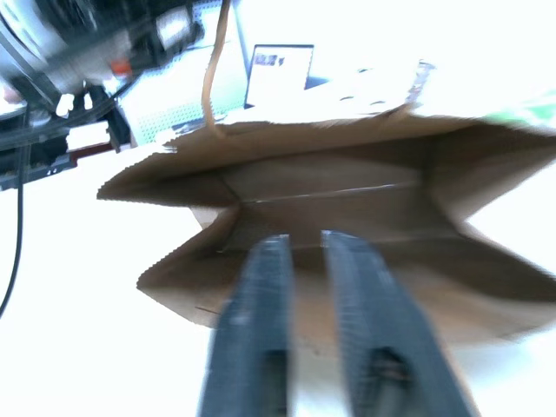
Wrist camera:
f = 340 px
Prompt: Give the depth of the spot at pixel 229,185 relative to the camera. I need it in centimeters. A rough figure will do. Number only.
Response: 22

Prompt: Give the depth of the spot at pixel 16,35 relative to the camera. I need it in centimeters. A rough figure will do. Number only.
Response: 14

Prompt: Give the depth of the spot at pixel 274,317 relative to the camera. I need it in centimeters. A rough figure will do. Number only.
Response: 6

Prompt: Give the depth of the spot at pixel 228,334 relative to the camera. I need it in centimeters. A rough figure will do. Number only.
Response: 6

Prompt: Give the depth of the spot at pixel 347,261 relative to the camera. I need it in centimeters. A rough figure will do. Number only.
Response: 8

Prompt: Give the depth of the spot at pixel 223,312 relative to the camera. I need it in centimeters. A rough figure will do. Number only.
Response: 7

